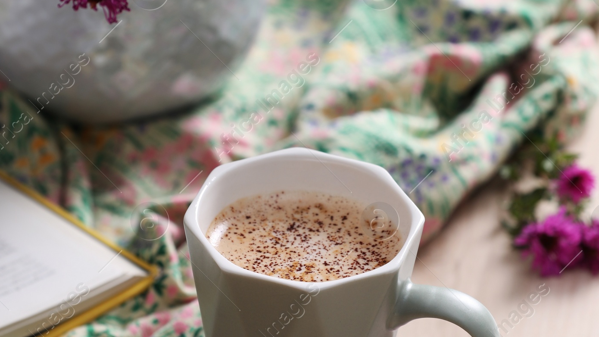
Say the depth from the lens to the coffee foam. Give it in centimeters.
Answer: ~52.0 cm
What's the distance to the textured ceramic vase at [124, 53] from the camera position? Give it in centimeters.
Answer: ~65.7 cm
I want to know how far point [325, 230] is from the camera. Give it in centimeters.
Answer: ~52.1 cm
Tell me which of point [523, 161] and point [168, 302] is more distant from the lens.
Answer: point [523, 161]
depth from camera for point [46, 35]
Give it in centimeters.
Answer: ~65.4 cm
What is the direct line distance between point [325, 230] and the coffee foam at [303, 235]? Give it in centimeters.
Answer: ~0.9 cm
